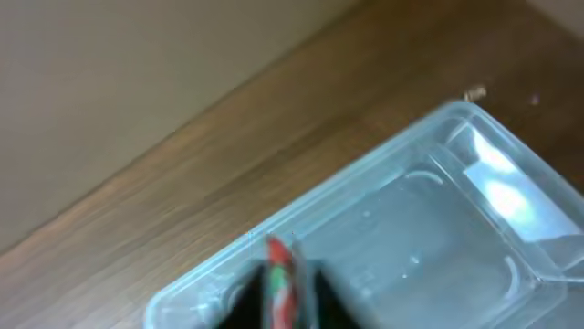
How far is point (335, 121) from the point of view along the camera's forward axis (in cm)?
38.0

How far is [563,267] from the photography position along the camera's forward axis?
268 millimetres

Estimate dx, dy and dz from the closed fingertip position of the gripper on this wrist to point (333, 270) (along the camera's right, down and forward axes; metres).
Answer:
(0.047, 0.079, 0.219)

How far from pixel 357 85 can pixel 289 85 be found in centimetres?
9.1

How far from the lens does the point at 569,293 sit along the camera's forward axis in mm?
278

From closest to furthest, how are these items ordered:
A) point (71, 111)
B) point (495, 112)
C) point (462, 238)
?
point (71, 111)
point (462, 238)
point (495, 112)

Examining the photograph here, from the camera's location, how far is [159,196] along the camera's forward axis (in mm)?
375

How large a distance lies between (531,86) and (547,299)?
0.24 m

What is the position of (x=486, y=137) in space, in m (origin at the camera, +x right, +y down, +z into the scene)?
(0.170, -0.022, 0.252)

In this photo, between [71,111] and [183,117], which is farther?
[183,117]

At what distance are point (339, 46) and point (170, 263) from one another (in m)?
0.36

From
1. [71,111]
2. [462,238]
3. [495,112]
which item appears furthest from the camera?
[495,112]

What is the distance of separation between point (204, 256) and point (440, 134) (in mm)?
285

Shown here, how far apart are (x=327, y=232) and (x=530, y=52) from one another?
0.35m

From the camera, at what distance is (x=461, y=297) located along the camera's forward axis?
290 mm

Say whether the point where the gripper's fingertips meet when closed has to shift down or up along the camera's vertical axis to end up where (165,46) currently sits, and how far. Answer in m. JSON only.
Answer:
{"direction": "up", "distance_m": 0.146}

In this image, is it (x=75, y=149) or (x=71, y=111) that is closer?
(x=71, y=111)

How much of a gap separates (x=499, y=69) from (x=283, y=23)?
0.917 ft

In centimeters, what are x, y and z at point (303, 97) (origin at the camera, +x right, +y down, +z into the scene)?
(1.9, -8.9, 39.8)

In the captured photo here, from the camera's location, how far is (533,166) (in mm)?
230

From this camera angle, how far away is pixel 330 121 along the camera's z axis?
0.38 m

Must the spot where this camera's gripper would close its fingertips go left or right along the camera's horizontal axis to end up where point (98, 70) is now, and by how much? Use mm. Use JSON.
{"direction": "left", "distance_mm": 170}

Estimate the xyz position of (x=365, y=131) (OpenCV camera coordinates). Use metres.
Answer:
(0.095, -0.040, 0.370)

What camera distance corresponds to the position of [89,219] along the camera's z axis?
37.7cm

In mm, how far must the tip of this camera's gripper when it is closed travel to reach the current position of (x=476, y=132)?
241

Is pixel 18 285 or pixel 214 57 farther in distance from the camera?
pixel 18 285

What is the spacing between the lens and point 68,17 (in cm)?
21.5
